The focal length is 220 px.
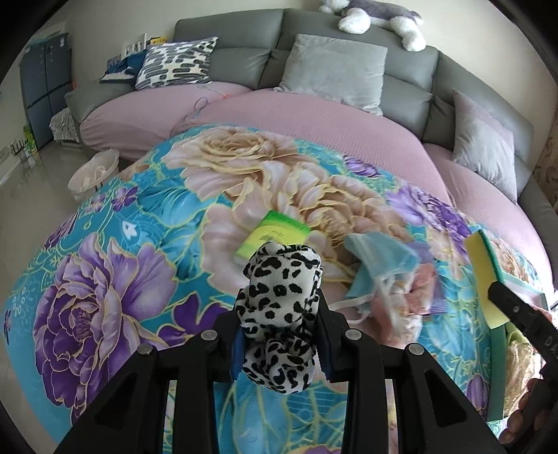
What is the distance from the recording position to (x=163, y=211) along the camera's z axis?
221 mm

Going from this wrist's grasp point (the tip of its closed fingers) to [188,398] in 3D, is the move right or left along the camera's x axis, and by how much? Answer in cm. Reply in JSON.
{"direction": "left", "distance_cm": 2.5}

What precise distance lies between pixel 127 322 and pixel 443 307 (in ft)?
1.035

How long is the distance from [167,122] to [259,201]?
52.5 centimetres

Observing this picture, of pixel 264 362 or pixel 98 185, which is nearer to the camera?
pixel 264 362

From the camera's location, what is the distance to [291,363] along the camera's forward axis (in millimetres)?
78

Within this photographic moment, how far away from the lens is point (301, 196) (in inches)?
10.40

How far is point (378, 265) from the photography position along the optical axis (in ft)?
0.537

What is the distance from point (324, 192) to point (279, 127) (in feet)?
0.788

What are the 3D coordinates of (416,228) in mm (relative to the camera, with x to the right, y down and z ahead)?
(201, -17, 264)

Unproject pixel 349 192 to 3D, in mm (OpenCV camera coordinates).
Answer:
(102, -68, 289)

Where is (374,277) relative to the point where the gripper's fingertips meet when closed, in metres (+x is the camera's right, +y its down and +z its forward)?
(0.078, -0.005, 0.030)

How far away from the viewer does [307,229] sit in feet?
0.679

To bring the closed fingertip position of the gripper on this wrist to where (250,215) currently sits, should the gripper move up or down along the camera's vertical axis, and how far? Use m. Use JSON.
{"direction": "up", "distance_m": 0.062}

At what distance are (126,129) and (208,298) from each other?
765mm

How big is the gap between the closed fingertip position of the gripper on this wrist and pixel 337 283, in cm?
8.9

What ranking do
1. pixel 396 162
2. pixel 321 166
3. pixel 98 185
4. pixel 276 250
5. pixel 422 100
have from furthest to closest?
pixel 422 100 > pixel 98 185 > pixel 396 162 > pixel 321 166 > pixel 276 250

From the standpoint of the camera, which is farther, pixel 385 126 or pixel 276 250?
pixel 385 126

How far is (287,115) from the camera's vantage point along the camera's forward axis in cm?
47.9

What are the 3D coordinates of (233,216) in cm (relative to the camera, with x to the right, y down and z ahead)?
(-4.9, -2.6, 22.8)

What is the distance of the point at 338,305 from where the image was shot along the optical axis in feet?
0.572

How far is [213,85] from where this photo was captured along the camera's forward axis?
72.4 cm

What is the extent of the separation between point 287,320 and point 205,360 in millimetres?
37

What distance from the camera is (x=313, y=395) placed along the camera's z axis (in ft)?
0.438

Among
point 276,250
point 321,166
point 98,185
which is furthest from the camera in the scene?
point 98,185

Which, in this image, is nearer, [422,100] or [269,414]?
[269,414]

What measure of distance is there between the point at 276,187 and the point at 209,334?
0.221 metres
